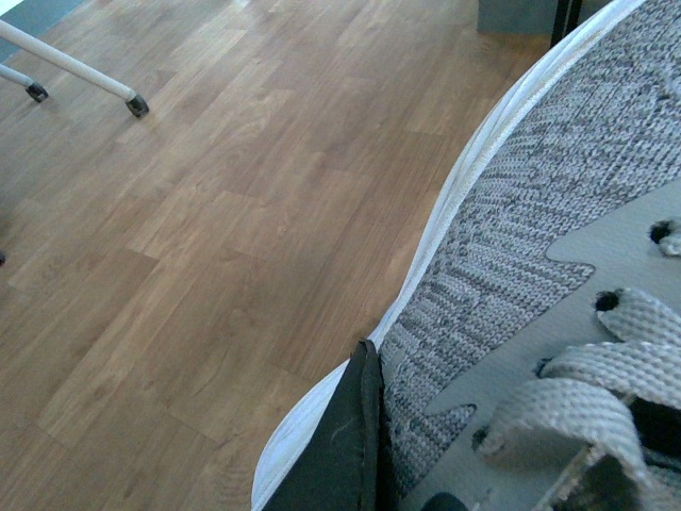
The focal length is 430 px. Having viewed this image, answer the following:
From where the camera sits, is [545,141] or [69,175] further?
[69,175]

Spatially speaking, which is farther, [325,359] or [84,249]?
[84,249]

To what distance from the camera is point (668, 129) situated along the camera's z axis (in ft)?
0.236

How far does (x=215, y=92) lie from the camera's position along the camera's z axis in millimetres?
1124

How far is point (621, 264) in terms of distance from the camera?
0.065m

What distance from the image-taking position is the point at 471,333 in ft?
0.247

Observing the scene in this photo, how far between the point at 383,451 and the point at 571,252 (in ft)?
0.155

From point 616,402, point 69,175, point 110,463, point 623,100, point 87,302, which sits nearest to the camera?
point 616,402

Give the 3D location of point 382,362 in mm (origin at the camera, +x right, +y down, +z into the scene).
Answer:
(9, 20, 85)

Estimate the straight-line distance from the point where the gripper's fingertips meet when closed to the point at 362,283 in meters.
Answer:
0.574

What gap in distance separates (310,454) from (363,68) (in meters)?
1.078

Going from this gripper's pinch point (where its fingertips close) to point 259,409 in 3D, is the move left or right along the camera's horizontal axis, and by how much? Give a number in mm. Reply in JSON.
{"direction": "left", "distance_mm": 123}

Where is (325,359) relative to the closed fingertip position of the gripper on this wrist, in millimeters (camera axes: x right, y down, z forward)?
(-31, 120, 515)

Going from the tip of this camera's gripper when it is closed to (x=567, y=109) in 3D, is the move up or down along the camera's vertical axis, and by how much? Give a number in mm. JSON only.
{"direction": "up", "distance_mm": 55}

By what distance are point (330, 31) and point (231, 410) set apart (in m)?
1.026

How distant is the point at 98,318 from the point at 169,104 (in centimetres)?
64.3

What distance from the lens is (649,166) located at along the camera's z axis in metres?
0.071

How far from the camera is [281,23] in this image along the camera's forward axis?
126.2cm

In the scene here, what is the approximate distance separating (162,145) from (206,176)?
211mm

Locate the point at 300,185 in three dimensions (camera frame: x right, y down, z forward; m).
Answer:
(-0.078, -0.150, 0.838)

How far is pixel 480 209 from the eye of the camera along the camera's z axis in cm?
9.3

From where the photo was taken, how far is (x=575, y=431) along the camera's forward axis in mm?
55

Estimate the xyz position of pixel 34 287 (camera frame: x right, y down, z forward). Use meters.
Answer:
(-0.640, 0.055, 0.881)

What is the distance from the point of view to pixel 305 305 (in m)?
0.677

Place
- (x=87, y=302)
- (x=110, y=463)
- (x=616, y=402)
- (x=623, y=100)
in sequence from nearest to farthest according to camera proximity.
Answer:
(x=616, y=402) → (x=623, y=100) → (x=110, y=463) → (x=87, y=302)

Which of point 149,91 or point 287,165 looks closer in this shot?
point 287,165

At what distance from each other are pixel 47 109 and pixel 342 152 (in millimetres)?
1069
